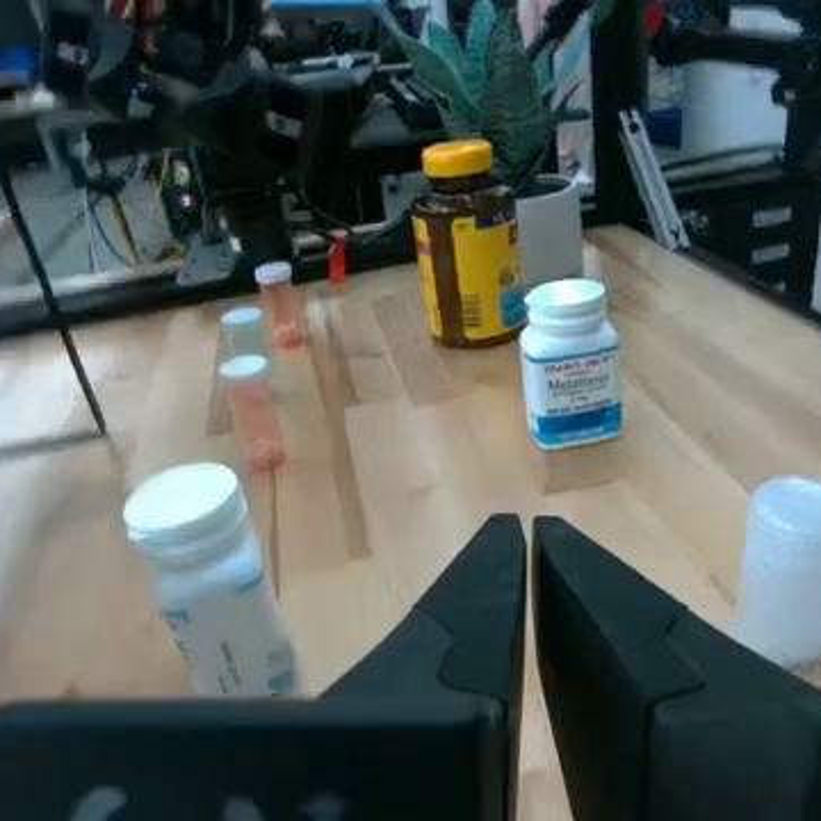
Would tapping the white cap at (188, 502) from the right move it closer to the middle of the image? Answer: no
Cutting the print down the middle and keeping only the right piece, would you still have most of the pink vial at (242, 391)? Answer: no
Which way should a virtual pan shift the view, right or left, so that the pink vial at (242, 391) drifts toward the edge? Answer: right
